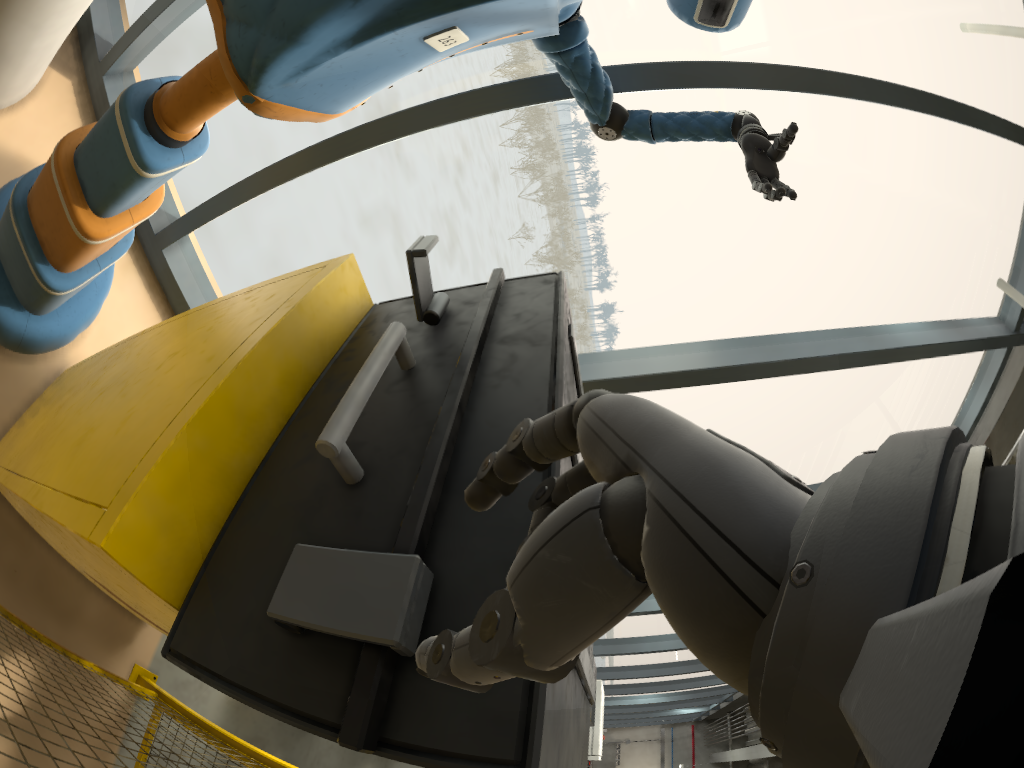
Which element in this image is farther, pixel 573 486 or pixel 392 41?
pixel 392 41

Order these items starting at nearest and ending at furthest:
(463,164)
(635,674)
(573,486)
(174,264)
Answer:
1. (573,486)
2. (174,264)
3. (635,674)
4. (463,164)

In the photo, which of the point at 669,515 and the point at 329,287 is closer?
the point at 669,515

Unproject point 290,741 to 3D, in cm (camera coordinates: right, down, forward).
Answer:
(-113.6, 183.3, 135.2)

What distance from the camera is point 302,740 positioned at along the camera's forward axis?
1.429m

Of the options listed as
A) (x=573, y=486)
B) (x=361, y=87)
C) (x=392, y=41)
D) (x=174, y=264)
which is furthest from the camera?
(x=174, y=264)

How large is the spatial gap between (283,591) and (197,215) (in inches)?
55.70

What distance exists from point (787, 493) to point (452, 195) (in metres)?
6.625

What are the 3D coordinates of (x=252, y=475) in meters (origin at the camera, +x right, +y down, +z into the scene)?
(-0.232, 0.082, 0.316)

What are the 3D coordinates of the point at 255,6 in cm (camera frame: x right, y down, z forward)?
(-24.3, -35.8, 22.2)

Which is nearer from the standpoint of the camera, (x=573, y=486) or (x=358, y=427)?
(x=573, y=486)

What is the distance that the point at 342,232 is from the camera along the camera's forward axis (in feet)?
10.022

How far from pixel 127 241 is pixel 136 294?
54.9 centimetres

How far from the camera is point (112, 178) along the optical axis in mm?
423

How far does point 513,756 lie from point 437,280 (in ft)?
17.224

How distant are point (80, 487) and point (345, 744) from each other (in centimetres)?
33.1

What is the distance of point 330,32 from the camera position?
26.5 centimetres

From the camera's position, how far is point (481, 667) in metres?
0.096

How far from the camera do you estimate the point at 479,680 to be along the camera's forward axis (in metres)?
0.101

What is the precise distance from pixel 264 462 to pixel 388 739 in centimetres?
26.8

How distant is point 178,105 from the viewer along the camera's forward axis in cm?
39.6

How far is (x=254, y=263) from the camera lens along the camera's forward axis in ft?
6.877

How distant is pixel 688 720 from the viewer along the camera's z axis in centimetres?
756.4
